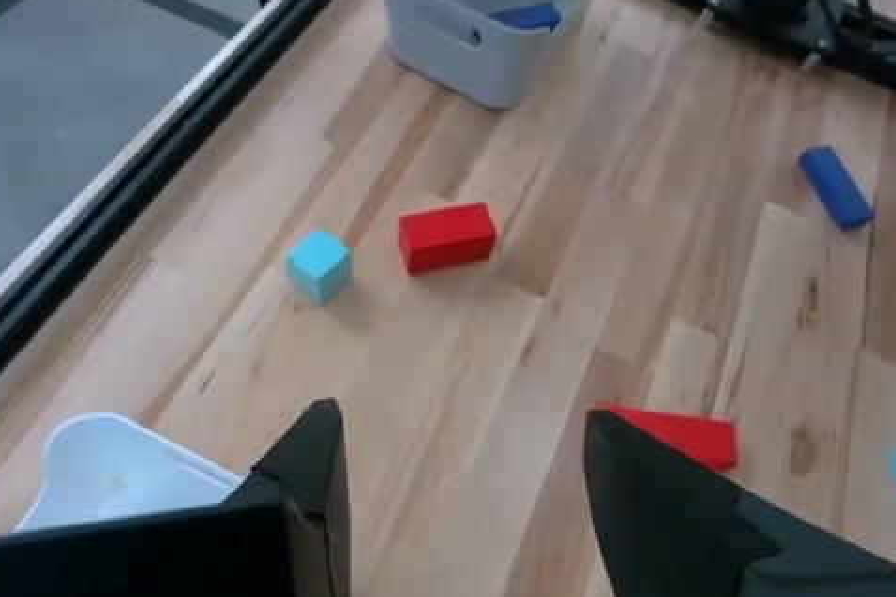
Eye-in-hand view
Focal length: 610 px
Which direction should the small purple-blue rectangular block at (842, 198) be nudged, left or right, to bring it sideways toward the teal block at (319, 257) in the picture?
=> left
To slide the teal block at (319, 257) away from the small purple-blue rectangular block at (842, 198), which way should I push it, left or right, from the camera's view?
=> left
